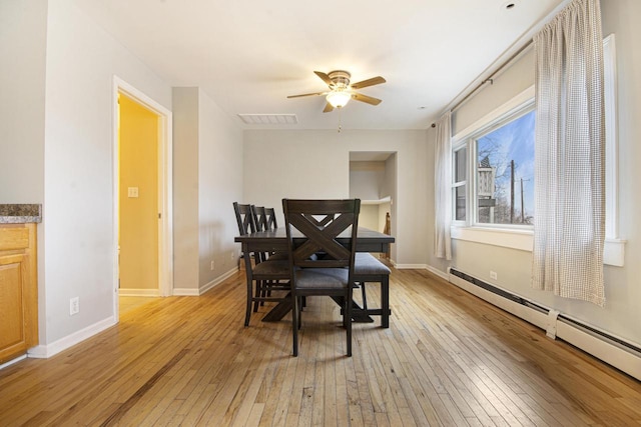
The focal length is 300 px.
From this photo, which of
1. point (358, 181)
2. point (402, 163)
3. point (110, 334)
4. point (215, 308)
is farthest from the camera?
point (358, 181)

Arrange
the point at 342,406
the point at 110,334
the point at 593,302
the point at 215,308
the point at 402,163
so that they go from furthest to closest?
the point at 402,163
the point at 215,308
the point at 110,334
the point at 593,302
the point at 342,406

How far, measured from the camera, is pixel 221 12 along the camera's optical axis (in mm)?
2178

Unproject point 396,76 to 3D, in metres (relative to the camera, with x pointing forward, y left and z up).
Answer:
(3.22, -0.82, 1.48)

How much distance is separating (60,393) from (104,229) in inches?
49.1

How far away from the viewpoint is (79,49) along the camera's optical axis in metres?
2.15

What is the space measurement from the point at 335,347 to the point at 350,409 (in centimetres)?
66

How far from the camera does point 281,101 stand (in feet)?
13.0

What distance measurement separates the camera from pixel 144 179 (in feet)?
11.0

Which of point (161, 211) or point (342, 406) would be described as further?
point (161, 211)

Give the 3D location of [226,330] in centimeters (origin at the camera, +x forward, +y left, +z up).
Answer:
(233, 73, -91)

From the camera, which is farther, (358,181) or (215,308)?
(358,181)

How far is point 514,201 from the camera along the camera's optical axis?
2.96 metres

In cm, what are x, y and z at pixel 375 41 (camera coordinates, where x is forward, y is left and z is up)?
(255, -47, 147)

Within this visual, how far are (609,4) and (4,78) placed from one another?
383cm

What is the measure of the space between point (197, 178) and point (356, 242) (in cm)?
231

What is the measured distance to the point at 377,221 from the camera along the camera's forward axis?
25.2 ft

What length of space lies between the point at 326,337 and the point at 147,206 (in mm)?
2507

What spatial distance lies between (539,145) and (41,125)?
3.45 m

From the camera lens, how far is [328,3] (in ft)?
6.87

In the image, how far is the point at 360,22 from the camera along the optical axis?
2301mm

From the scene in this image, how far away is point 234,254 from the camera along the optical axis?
15.5 ft

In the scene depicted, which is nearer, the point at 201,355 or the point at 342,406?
the point at 342,406
